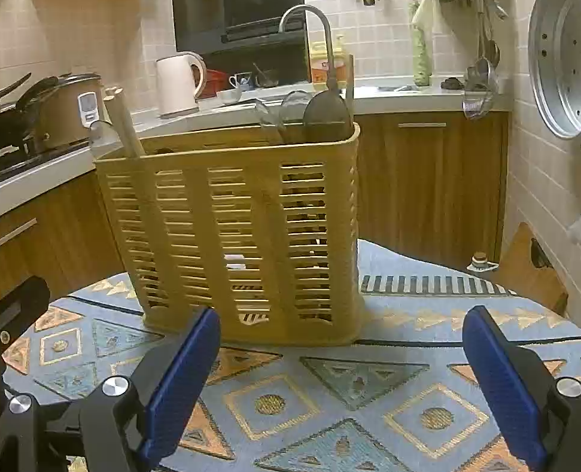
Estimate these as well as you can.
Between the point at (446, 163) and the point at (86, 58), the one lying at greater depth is the point at (86, 58).
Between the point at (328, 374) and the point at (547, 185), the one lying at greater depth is the point at (547, 185).
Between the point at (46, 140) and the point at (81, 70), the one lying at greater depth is the point at (81, 70).
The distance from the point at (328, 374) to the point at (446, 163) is 96.4 cm.
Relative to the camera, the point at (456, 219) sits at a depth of 109.9 cm.
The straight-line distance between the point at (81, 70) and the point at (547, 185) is 176.1 cm.
